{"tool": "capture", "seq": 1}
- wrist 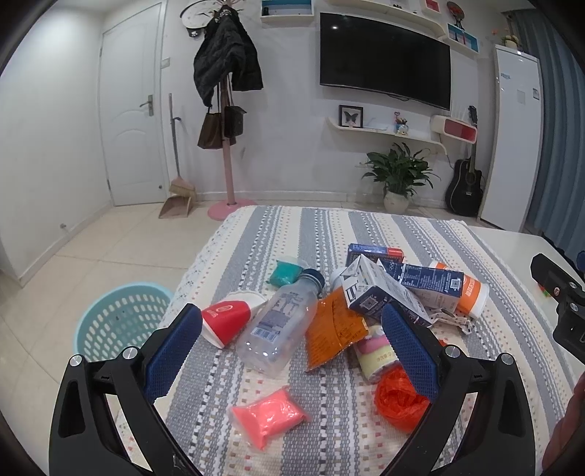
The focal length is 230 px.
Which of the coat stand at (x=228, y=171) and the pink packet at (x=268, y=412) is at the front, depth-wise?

the pink packet

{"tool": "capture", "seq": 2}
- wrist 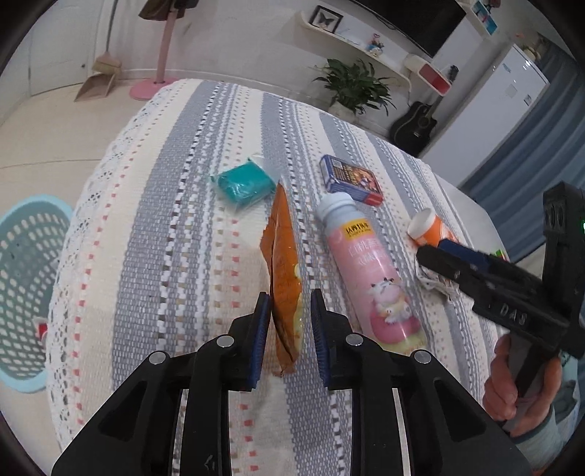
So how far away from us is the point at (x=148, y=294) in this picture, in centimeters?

13.5 centimeters

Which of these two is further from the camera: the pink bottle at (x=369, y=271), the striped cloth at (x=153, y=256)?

the pink bottle

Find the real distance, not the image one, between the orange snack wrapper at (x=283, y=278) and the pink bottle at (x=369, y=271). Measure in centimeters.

9.9 centimeters

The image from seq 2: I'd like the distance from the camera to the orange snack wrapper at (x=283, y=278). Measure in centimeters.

10.6 centimeters

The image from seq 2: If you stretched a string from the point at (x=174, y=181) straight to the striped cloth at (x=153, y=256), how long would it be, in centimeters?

8.1 centimeters

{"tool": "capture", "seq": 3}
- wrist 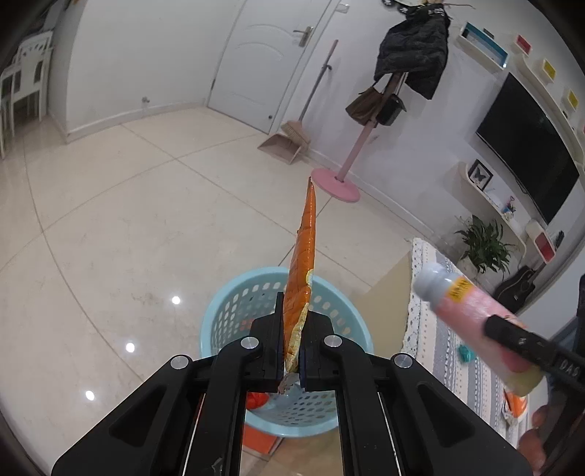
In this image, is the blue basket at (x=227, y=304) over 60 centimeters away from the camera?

no

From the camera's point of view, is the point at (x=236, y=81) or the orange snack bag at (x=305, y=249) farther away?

the point at (x=236, y=81)

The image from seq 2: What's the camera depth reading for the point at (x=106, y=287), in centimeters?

12.1 centimeters

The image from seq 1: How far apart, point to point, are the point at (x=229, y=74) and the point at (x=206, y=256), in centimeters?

135.7 centimeters

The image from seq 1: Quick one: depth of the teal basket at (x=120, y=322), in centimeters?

41.3 centimeters

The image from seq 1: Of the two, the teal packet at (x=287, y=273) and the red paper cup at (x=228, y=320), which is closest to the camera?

the red paper cup

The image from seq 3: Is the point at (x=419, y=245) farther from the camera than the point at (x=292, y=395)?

yes

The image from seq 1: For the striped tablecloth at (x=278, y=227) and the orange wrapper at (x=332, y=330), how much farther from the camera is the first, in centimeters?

27.6 centimeters

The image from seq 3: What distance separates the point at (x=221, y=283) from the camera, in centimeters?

69.6 centimeters

